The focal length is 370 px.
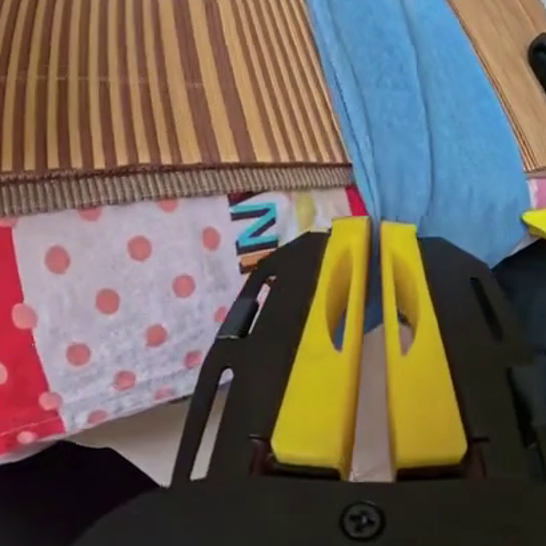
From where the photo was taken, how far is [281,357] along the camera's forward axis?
84 millimetres

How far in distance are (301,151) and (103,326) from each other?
14.0 centimetres

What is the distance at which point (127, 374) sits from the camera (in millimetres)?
173

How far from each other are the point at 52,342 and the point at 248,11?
0.22 meters

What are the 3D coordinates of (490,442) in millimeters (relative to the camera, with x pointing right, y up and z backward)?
(38, -33, -58)

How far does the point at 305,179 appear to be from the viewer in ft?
0.71

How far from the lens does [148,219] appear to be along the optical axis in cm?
17.1

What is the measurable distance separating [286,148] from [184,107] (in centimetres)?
6.1

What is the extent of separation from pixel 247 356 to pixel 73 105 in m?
0.14

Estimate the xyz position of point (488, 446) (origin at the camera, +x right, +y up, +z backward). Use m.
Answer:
(0.037, -0.034, -0.058)

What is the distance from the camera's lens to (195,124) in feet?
0.60

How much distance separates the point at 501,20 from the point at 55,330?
2.868 feet

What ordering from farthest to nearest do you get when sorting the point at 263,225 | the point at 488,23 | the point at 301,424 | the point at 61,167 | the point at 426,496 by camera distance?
the point at 488,23 > the point at 263,225 > the point at 61,167 > the point at 301,424 > the point at 426,496

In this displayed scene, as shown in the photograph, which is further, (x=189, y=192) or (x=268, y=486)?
(x=189, y=192)

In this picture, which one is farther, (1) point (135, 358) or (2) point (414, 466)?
(1) point (135, 358)

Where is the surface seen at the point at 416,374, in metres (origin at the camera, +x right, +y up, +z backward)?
(0.029, -0.022, -0.074)

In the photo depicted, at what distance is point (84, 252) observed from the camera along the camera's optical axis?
0.15 metres

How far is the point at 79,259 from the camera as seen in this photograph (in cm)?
15.4

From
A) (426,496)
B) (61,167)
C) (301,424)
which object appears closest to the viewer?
(426,496)

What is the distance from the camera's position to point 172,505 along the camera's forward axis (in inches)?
2.24

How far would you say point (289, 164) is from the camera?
0.688ft

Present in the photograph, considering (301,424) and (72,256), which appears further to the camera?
(72,256)

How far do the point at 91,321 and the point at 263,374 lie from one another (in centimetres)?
10.9
